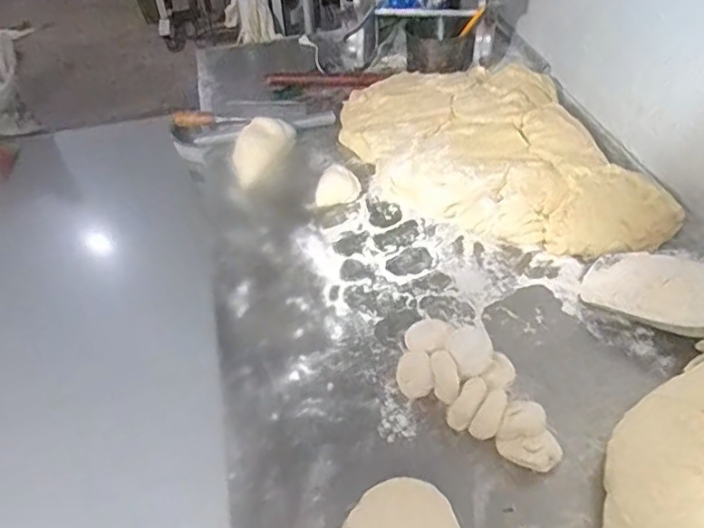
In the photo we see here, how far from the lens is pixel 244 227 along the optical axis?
1082 millimetres

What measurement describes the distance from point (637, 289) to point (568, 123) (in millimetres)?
370

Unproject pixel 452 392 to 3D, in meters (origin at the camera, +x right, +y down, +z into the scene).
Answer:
(0.124, 0.159, 0.749)

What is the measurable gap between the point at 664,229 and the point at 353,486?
23.77 inches

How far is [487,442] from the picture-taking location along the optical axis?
715 mm

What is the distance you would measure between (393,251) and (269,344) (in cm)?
26.6

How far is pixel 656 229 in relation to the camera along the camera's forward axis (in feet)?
2.998

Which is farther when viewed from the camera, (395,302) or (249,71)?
(249,71)

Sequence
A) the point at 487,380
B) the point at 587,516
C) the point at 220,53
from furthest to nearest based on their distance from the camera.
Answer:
the point at 220,53 → the point at 487,380 → the point at 587,516

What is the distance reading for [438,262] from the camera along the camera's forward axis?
95.9cm

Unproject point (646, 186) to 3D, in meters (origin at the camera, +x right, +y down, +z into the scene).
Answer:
(0.468, -0.124, 0.966)

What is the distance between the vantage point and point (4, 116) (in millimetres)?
2465

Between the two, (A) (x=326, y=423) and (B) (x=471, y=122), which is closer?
(A) (x=326, y=423)

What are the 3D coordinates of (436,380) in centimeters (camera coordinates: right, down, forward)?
(10.6, 14.8, 76.7)

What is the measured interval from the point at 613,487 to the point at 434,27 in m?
1.105

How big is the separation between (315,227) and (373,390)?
332mm

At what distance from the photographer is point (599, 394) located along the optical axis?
2.510 ft

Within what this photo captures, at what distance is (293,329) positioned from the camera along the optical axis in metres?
0.866

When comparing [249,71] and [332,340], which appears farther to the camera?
[249,71]

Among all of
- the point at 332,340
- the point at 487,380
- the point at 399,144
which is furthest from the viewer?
the point at 399,144

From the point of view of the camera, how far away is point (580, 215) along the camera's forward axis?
95.5cm

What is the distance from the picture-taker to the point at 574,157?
3.365 ft

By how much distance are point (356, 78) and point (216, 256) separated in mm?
608
